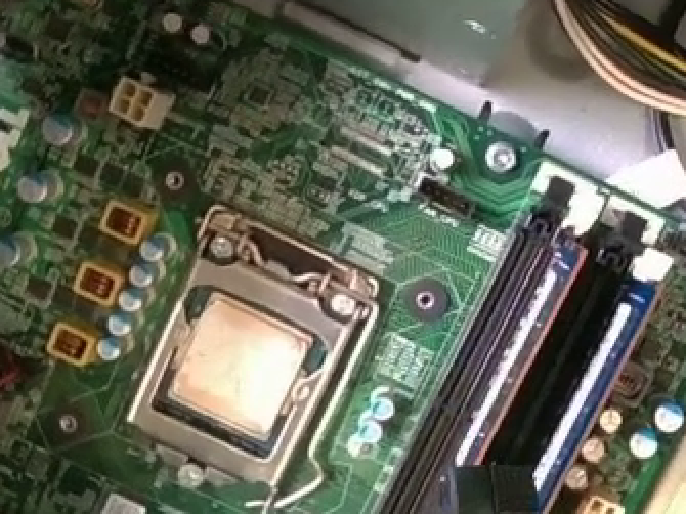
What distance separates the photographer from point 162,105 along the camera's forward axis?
0.708 ft

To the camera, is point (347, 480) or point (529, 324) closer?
point (529, 324)

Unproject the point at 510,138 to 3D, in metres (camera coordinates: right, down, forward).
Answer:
(0.045, -0.032, 0.213)

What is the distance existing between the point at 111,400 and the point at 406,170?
10.3 centimetres

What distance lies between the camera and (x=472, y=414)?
21.1 centimetres

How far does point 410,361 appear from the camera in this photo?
222 millimetres

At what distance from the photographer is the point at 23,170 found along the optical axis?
0.228 metres

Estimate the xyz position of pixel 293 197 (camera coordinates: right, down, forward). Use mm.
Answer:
(-13, -16, 221)

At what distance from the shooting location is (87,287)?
0.734 ft

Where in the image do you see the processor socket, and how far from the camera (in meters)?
(244, 361), 0.222 meters

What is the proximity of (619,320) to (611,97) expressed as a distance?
6.5 centimetres

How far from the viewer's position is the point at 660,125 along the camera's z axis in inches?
8.35

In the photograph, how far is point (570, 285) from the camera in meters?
0.196

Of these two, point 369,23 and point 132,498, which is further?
point 132,498

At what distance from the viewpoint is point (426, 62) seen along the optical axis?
0.222m

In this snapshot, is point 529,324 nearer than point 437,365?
Yes

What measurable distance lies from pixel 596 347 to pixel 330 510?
0.089 meters

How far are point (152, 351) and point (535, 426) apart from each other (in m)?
0.105
